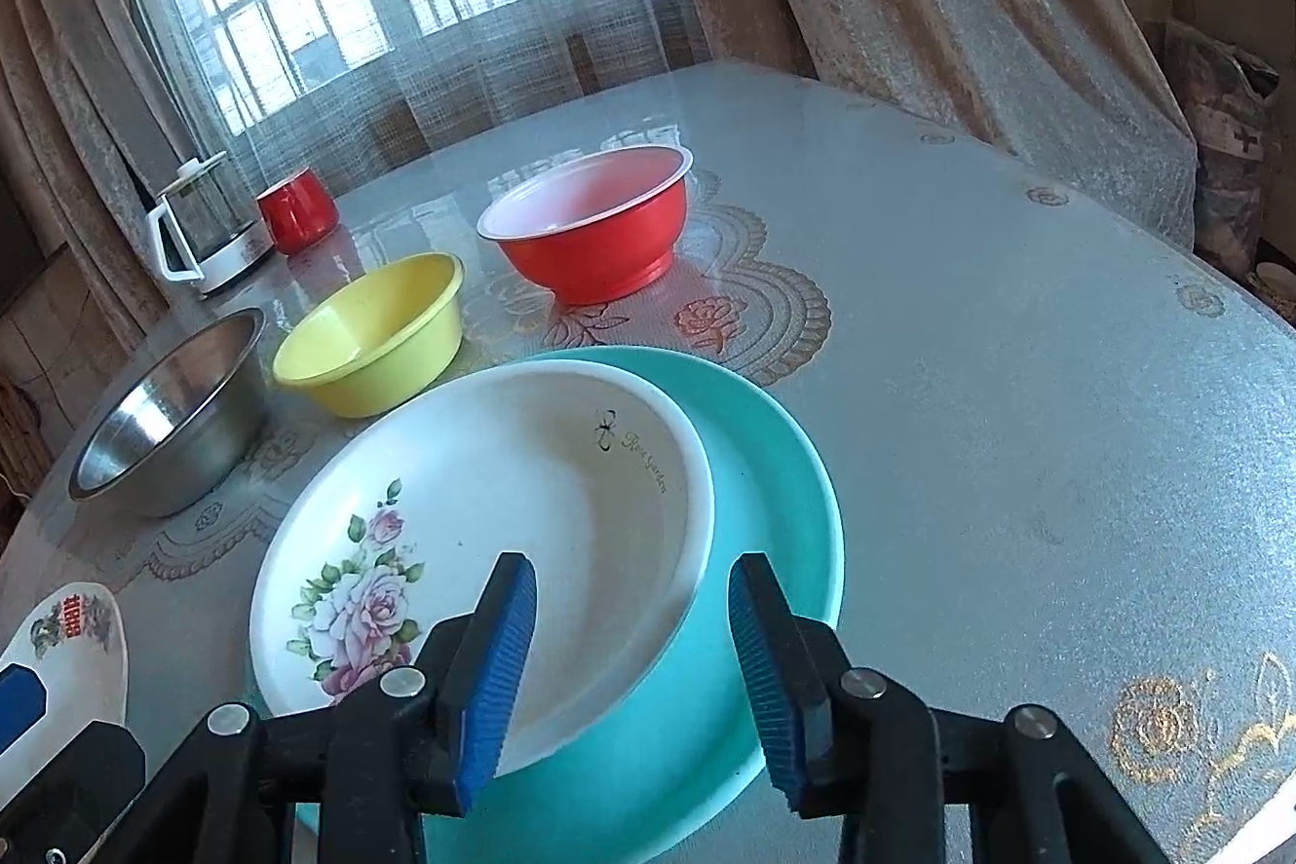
Question: Seen in the photo, is the yellow bowl at (370, 358) positioned left or right of the decorated white plate at (571, 465)?
Answer: left

Question: The yellow bowl at (370, 358) is the destination. Which way should the pink bowl at (592, 227) be pushed: left or right?
Answer: left

Question: Check this for me: is the pink bowl at (592, 227) narrower than 0.05 metres? (Y/N)
Answer: N

Question: To get the yellow bowl at (370, 358) to the pink bowl at (592, 227), which way does it have to go in the frame: down or up?
Answer: up

